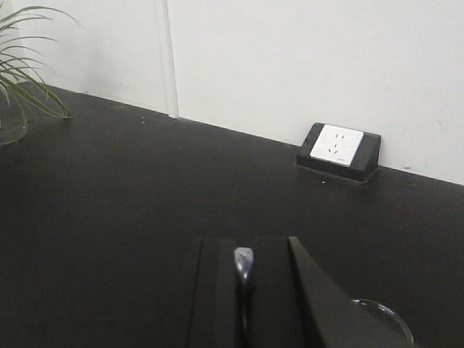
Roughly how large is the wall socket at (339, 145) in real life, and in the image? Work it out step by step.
Actual span: about 8.5 cm
Edge pixels: (316, 139), (357, 150)
Span in the image = sqrt((357 - 316)^2 + (150 - 139)^2) = 42 px
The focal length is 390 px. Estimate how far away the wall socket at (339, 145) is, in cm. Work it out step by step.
Distance from the camera = focal length * actual span / span in the image = 390 * 8.5 / 42 = 78.9 cm
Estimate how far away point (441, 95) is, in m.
0.71
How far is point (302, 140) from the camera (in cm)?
91.8
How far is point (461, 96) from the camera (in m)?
0.70
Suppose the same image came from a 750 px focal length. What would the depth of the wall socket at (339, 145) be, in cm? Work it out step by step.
Distance from the camera = focal length * actual span / span in the image = 750 * 8.5 / 42 = 151.8 cm
